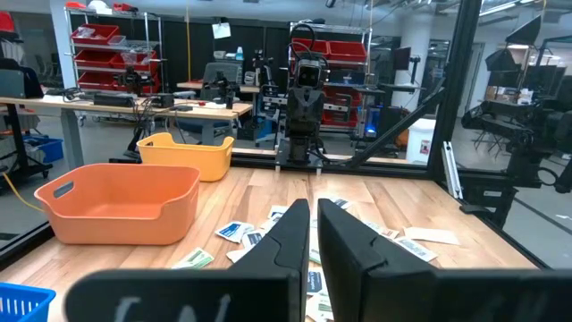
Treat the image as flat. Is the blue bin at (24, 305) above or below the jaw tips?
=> below
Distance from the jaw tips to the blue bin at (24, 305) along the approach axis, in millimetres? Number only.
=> 100
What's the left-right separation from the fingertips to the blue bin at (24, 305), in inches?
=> 9.6 left
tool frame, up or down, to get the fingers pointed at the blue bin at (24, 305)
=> down
